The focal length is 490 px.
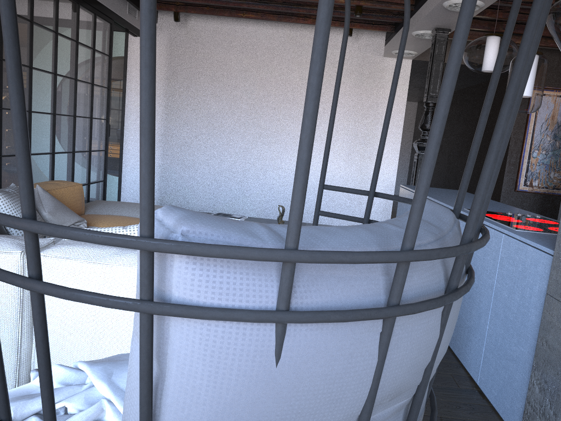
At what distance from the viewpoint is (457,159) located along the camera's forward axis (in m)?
8.97

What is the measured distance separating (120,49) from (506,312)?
6.27 meters

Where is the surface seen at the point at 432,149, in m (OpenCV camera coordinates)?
(0.14, -0.06, 0.43)

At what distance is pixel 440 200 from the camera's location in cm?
354

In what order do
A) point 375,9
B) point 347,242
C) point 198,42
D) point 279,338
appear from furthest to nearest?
1. point 198,42
2. point 375,9
3. point 347,242
4. point 279,338

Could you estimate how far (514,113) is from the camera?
62 cm

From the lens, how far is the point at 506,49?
0.73 meters

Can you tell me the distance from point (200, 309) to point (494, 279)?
2.36m

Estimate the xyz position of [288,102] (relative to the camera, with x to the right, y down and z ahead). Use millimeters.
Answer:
(112, -1566, 6834)

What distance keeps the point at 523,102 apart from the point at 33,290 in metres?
2.87

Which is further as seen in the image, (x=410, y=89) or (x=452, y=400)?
(x=410, y=89)

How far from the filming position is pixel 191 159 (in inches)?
276

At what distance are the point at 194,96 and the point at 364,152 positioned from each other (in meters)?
2.53

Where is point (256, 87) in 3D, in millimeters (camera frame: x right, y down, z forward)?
(-335, -1764, 6823)

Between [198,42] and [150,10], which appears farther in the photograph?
[198,42]

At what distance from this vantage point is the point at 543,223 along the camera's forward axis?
2785 millimetres

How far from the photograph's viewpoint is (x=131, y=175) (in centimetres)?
707

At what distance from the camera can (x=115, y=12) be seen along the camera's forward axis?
5.79 metres

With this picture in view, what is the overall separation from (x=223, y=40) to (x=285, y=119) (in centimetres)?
138

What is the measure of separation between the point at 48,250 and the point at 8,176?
2.54 m

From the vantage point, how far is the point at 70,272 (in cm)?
188

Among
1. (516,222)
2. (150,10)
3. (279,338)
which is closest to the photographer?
(150,10)

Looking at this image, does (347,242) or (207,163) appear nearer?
(347,242)
